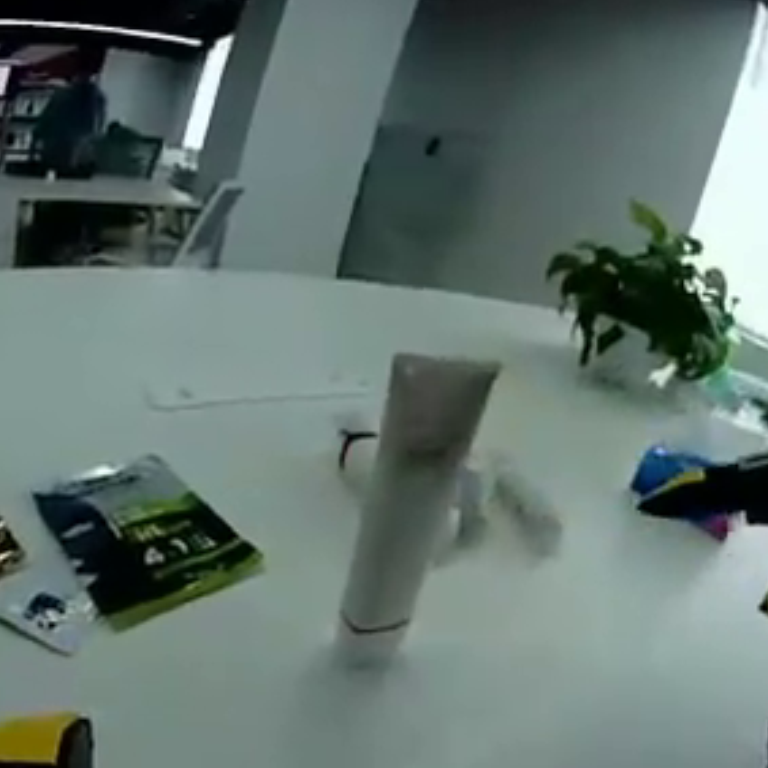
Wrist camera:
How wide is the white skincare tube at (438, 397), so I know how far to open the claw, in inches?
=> 1.6 in.
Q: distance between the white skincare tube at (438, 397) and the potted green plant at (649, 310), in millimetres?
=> 886 mm.
